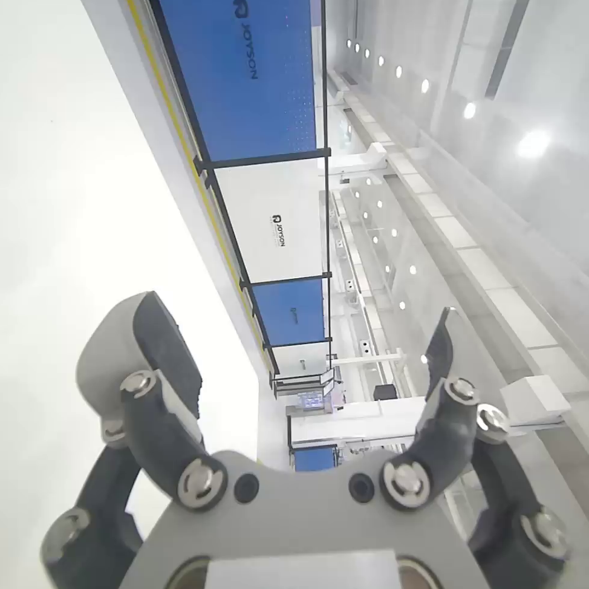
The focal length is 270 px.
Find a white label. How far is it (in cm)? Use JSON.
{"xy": [358, 572], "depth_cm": 4.7}
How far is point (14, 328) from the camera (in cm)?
17.6
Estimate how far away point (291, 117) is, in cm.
170.1
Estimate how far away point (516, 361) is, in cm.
308.1
